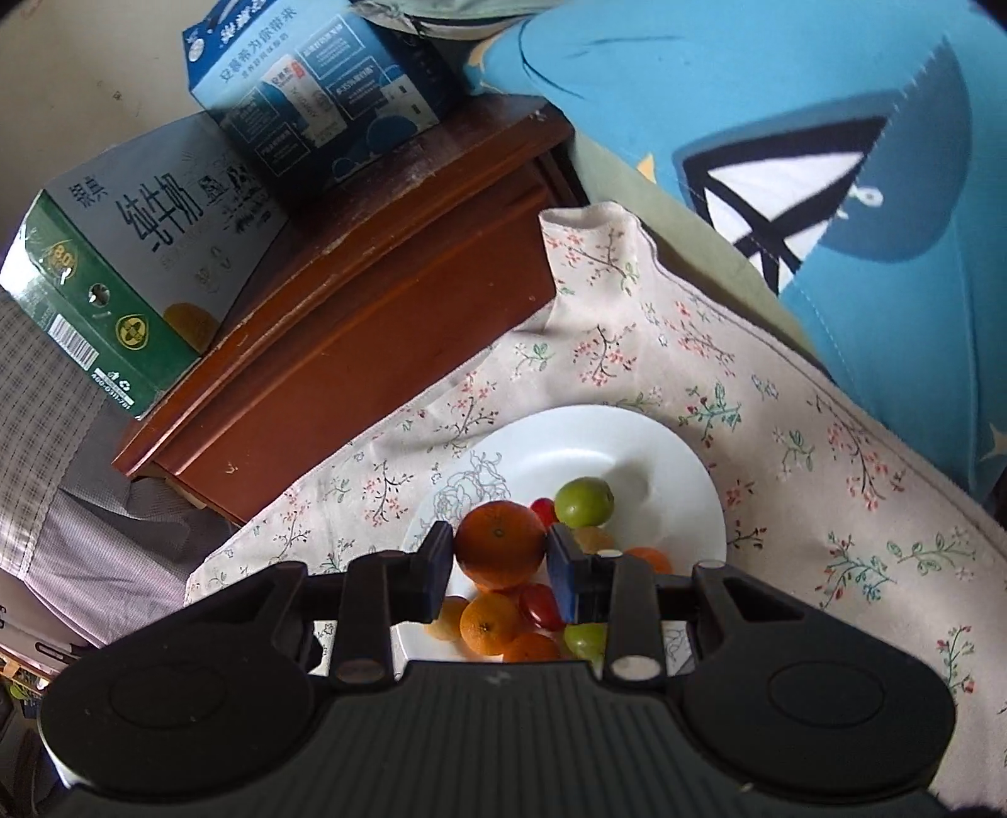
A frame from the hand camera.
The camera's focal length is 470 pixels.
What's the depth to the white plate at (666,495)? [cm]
24.6 centimetres
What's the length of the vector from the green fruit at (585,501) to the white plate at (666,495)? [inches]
1.8 inches
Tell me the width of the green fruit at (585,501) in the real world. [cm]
3.3 centimetres
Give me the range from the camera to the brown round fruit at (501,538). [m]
0.137 metres
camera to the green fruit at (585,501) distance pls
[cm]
24.7 centimetres
